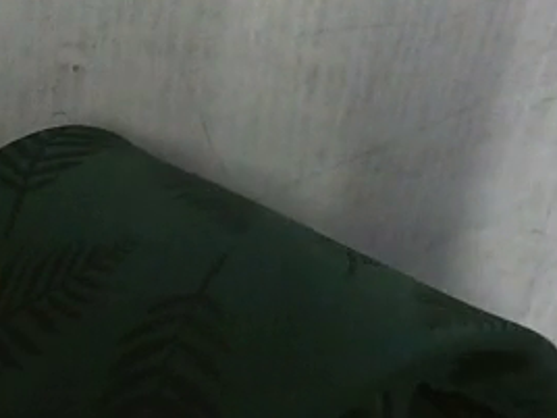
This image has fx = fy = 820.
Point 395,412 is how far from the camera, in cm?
Its depth is about 14.6 cm.
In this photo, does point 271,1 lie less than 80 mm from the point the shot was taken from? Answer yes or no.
No.
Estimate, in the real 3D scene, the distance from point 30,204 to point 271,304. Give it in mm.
Estimated: 47 mm.
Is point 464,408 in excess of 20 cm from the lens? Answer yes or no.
No.
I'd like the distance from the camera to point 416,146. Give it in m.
Point 416,146 sits about 0.157 m away.
